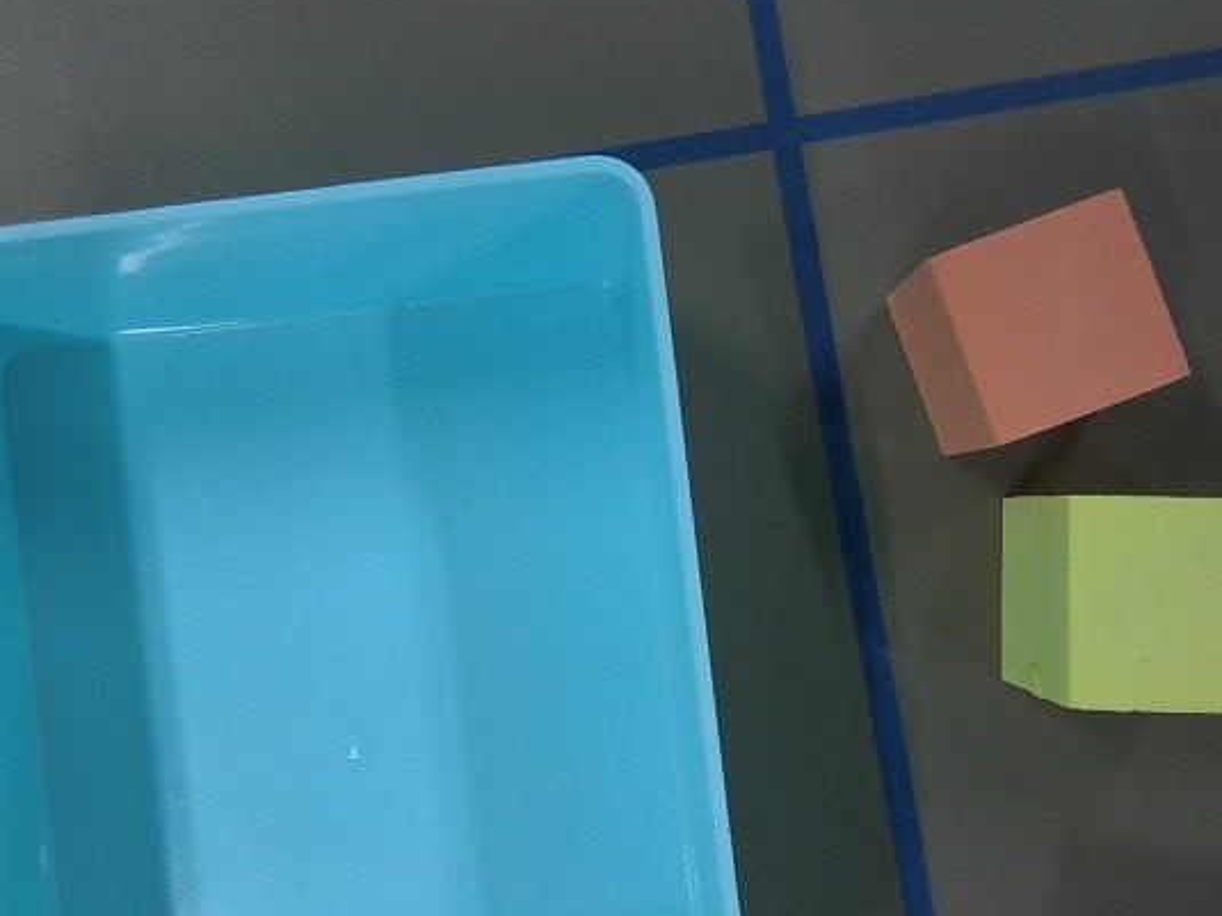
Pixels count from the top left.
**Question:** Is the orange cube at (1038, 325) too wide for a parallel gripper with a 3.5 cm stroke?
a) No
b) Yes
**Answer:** b) Yes

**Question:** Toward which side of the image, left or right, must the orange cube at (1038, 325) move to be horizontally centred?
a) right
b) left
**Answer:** b) left

